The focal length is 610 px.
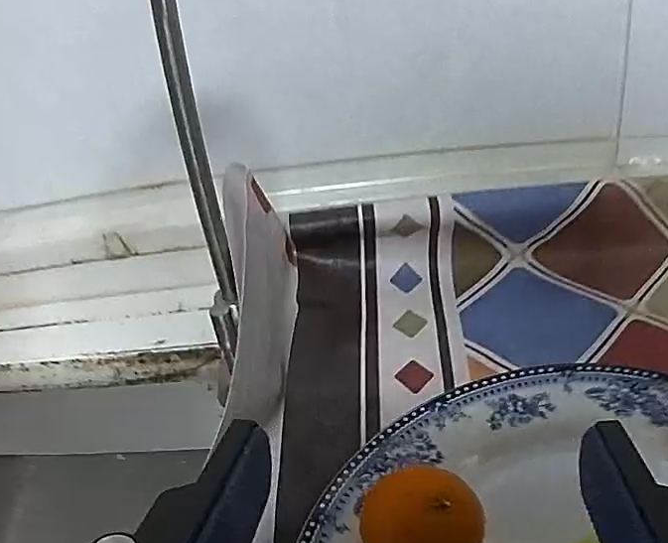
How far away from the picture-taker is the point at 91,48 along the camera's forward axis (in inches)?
11.71

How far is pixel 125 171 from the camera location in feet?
1.117

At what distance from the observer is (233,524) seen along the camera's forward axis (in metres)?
0.098

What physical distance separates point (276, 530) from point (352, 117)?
0.701ft

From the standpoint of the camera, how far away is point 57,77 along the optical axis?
30.6 cm

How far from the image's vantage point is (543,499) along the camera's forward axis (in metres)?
0.212

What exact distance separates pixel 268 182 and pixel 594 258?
0.634 feet

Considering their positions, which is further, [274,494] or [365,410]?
[365,410]

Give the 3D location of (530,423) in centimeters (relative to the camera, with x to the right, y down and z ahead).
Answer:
(8.0, 6.3, 23.8)

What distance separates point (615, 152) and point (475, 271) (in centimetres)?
11.6

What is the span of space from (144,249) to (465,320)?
0.629 feet

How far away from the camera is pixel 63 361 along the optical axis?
33.0 centimetres

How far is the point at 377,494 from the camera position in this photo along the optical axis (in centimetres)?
19.0

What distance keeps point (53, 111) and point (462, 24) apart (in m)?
0.232

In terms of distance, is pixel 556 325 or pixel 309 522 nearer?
pixel 309 522

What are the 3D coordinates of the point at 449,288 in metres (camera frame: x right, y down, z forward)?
(0.063, 0.009, 0.330)

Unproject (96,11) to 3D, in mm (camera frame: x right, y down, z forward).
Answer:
(-129, -135, 286)

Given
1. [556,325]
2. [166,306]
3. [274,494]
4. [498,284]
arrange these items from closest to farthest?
1. [274,494]
2. [556,325]
3. [498,284]
4. [166,306]

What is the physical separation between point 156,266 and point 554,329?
23.0cm

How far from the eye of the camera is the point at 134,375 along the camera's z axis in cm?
32.8

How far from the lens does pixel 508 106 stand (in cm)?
32.2

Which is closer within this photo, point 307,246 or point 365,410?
point 365,410

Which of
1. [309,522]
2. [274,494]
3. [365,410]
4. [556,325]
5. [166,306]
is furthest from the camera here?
[166,306]
